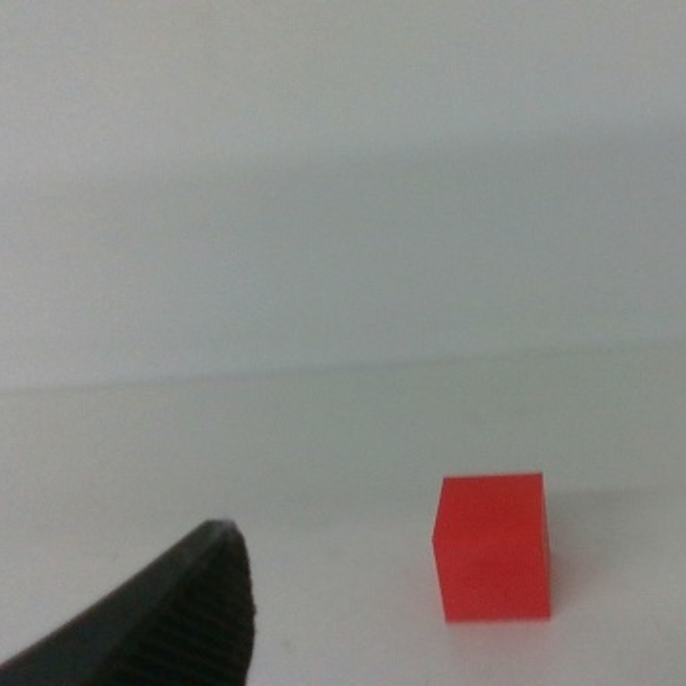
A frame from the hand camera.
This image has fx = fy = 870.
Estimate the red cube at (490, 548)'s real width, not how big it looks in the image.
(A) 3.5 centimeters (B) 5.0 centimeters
(B) 5.0 centimeters
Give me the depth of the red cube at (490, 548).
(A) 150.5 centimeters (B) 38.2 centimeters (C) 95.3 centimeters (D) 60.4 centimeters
(B) 38.2 centimeters
